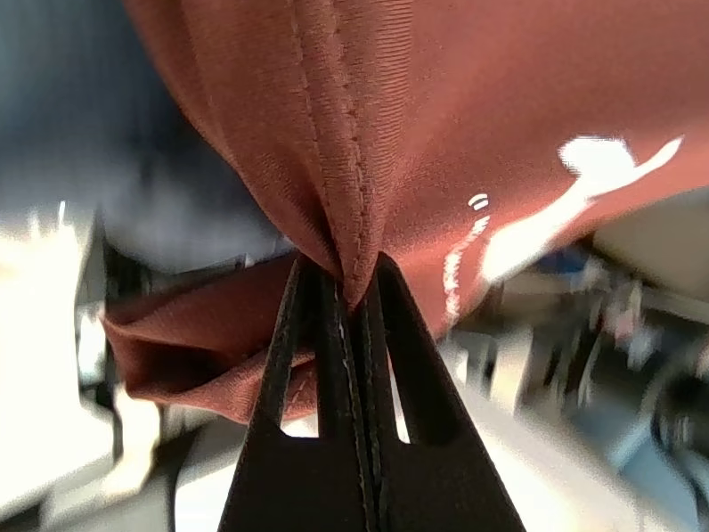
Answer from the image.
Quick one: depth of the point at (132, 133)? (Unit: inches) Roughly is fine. ~6 inches.
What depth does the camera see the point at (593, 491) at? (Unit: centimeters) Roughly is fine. ~38 centimeters.
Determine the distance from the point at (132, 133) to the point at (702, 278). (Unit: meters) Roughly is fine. ~1.48 meters.
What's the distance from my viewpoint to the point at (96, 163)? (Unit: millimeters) ~157 millimeters.
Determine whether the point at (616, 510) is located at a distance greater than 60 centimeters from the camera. No.
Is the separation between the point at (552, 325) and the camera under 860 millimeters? Yes.
